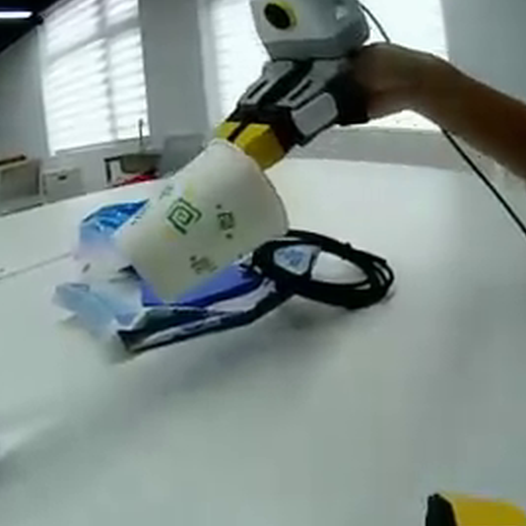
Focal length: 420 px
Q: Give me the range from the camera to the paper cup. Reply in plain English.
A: The depth of the paper cup is 213 mm.
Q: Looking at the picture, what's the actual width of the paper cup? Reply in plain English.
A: The estimated width of the paper cup is 57 mm.
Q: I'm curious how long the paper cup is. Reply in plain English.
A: The length of the paper cup is about 83 mm.
